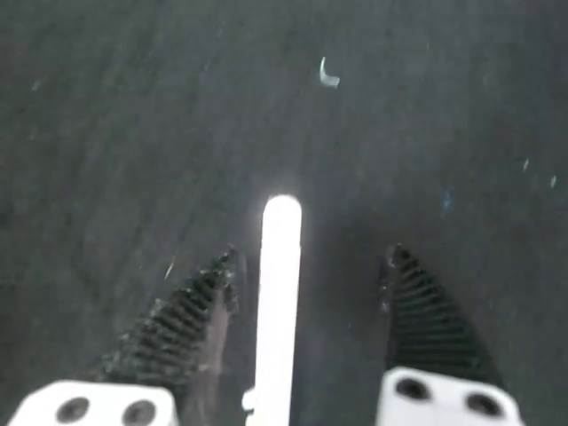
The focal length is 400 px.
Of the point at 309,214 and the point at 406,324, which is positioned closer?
the point at 406,324

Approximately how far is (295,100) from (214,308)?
66 millimetres

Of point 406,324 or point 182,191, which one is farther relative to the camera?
point 182,191

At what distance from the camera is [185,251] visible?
13.4 cm

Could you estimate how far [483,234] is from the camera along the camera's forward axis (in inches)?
5.44

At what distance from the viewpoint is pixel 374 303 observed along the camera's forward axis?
0.469ft

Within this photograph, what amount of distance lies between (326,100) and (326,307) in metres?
0.071

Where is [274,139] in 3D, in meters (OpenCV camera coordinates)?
(-0.001, -0.021, 0.126)

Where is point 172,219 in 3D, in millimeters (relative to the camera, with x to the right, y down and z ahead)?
(-35, 4, 131)

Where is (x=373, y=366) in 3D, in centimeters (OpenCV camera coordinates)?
(3.5, 5.9, 15.0)

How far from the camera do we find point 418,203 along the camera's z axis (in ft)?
0.440

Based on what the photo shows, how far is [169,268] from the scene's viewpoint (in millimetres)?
136

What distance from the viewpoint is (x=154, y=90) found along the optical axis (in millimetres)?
121

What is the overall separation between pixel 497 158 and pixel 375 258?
5.1 centimetres

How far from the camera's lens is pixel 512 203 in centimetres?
13.6

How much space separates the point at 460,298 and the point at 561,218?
4.3 centimetres

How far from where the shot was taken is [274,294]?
13.8 centimetres

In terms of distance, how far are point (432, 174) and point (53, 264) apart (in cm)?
12.8

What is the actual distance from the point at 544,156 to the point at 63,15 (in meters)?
0.153

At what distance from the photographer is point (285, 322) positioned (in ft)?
0.464

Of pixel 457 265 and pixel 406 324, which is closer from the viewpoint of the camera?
pixel 406 324
